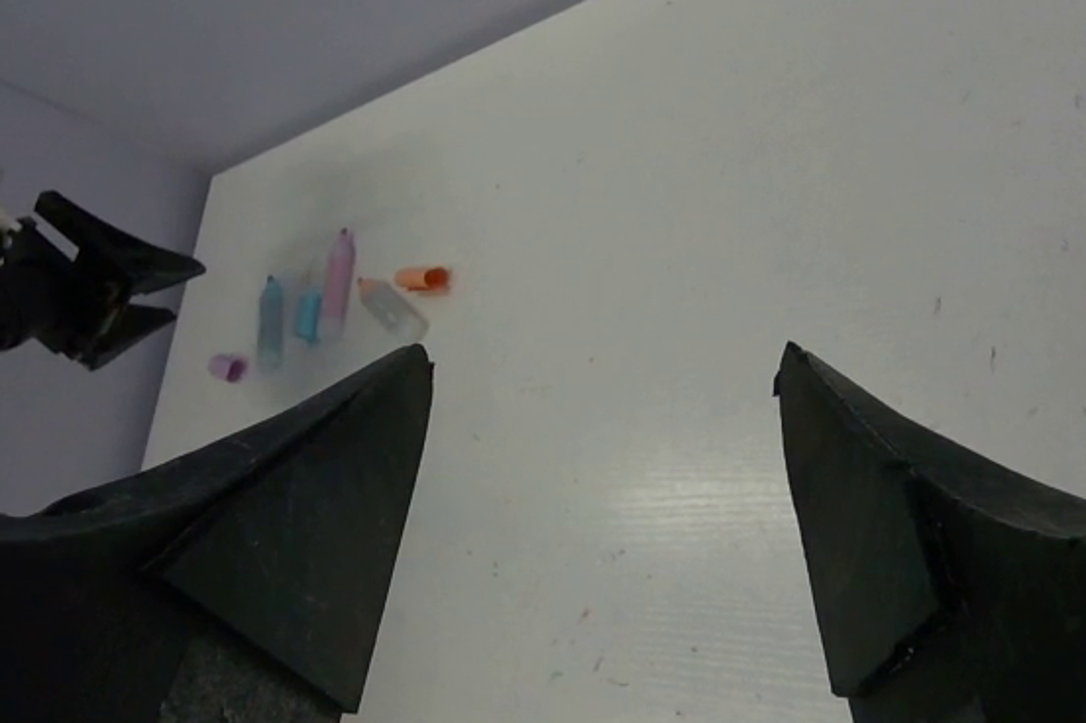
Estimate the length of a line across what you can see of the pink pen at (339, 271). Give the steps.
True span: about 10.0 cm
Opposite edges: (330, 338), (346, 229)
Span in the image = sqrt((346 - 330)^2 + (338 - 229)^2) = 110 px
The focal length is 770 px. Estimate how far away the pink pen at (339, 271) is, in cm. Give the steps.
Depth = focal length * true span / span in the image = 770 * 10.0 / 110 = 70.0 cm
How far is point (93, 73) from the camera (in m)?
0.752
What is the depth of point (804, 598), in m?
0.374
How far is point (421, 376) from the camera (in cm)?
14.2
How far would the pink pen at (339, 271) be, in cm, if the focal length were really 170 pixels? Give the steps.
Depth = focal length * true span / span in the image = 170 * 10.0 / 110 = 15.5 cm
